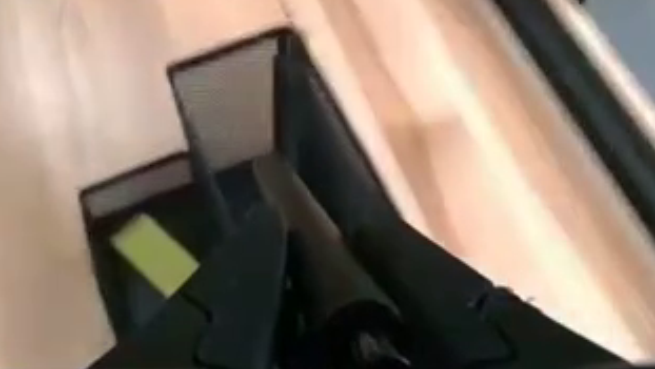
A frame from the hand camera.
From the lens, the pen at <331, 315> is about 8 centimeters away.
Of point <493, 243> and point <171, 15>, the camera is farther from point <171, 15>.
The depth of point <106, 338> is 31 centimeters.
